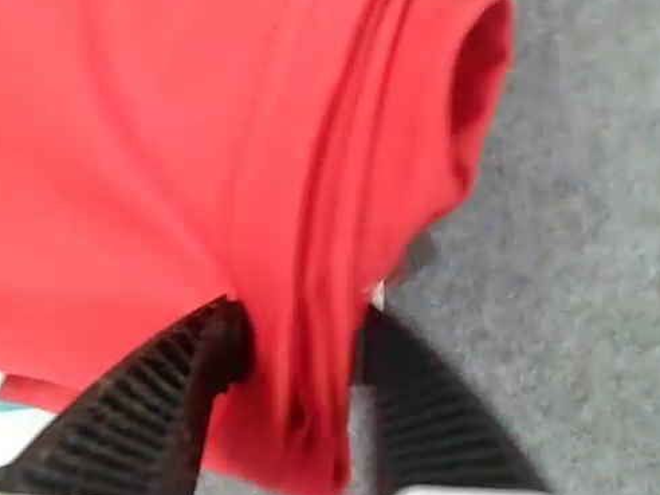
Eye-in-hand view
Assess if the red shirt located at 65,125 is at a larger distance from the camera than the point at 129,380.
yes
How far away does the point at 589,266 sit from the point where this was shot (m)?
The camera is 0.24 metres from the point at 589,266.
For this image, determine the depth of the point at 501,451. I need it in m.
Approximately 0.09 metres.
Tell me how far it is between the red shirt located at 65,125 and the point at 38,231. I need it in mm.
32 millimetres or so.
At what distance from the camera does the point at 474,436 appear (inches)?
4 inches or so.
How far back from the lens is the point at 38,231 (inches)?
Maybe 7 inches.
